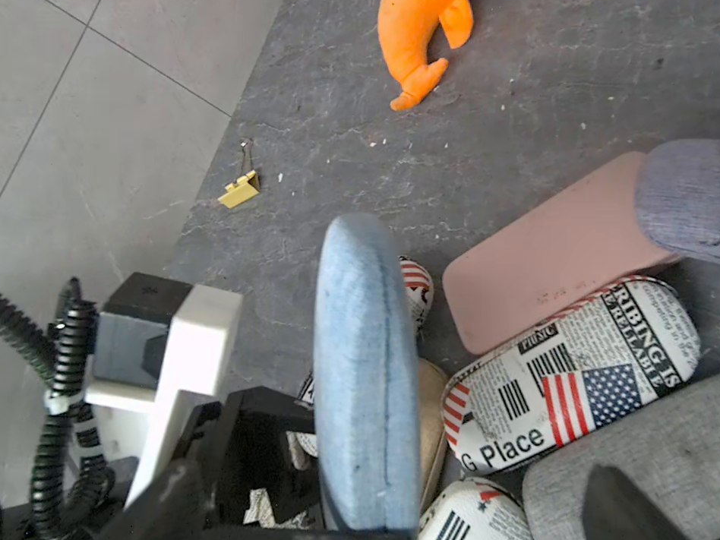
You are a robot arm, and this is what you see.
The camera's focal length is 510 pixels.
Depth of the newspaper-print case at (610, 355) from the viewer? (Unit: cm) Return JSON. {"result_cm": 28.6}
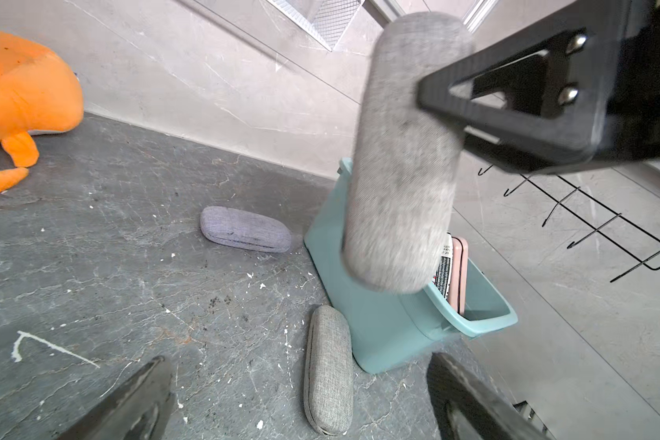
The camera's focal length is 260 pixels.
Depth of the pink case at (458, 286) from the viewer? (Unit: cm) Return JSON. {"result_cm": 41.5}
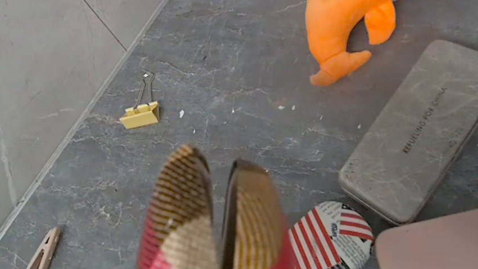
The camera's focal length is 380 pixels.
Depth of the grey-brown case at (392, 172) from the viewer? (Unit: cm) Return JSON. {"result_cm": 32.3}
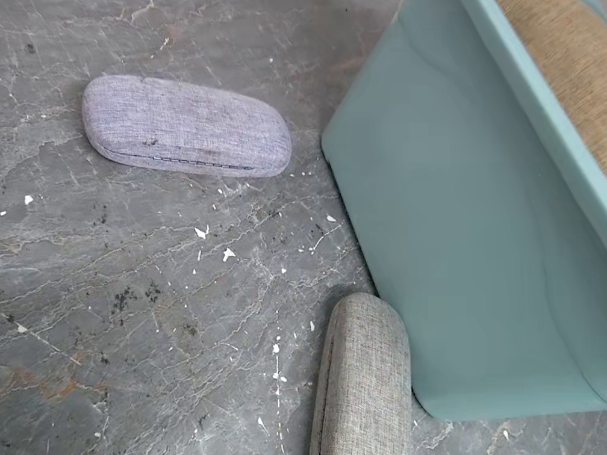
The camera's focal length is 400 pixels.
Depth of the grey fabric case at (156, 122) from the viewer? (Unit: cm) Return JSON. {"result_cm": 27.3}
